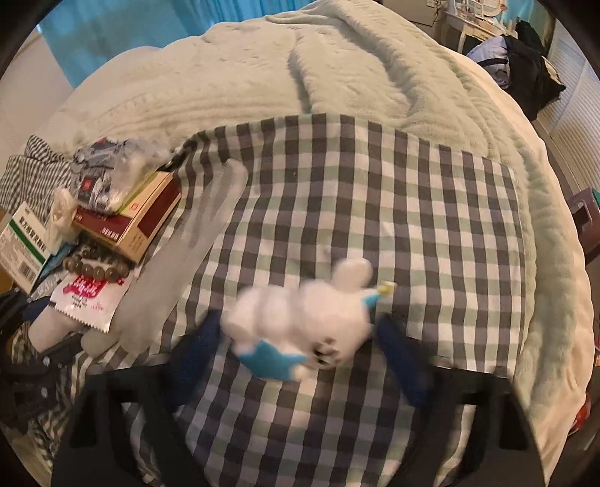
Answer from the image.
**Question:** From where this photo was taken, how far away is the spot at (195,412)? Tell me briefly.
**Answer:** Seen from the camera, the spot at (195,412) lies at a depth of 10.1 centimeters.

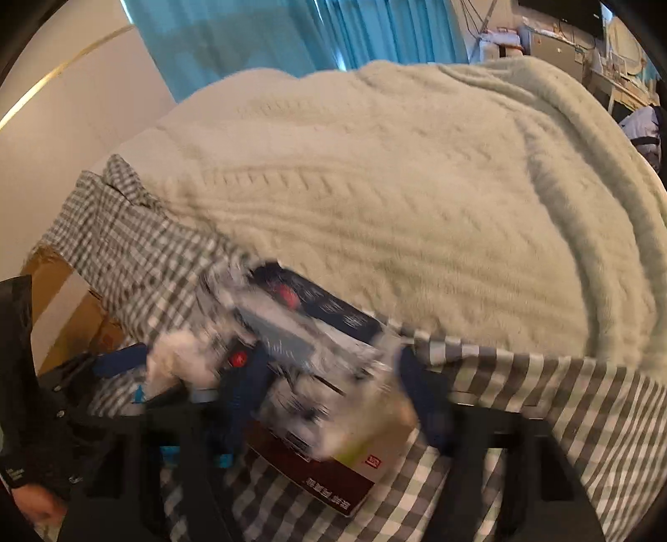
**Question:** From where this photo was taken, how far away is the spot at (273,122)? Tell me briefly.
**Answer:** Seen from the camera, the spot at (273,122) lies at a depth of 36.6 centimeters.

